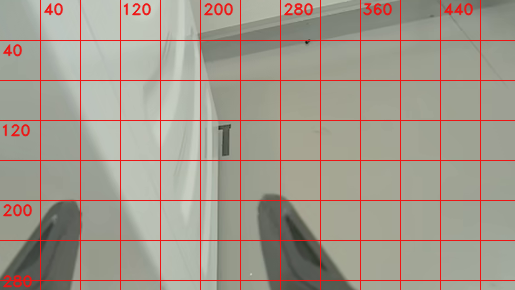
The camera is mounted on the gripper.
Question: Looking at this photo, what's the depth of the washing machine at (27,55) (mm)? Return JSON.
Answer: {"estimate_mm": 203}

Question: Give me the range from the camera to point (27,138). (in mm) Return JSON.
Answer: {"estimate_mm": 232}

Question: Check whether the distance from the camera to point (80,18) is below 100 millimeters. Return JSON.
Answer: {"estimate": false}

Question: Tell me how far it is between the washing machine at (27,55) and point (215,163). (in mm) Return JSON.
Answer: {"estimate_mm": 495}

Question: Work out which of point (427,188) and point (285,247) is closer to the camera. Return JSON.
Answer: {"estimate": "point (285,247)"}

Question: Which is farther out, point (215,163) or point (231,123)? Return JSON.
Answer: {"estimate": "point (231,123)"}

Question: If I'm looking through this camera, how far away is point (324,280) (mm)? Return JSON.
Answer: {"estimate_mm": 85}

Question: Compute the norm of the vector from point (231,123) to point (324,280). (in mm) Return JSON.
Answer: {"estimate_mm": 753}

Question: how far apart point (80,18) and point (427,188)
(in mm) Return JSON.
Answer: {"estimate_mm": 551}

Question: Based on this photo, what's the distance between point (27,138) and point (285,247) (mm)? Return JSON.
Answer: {"estimate_mm": 194}

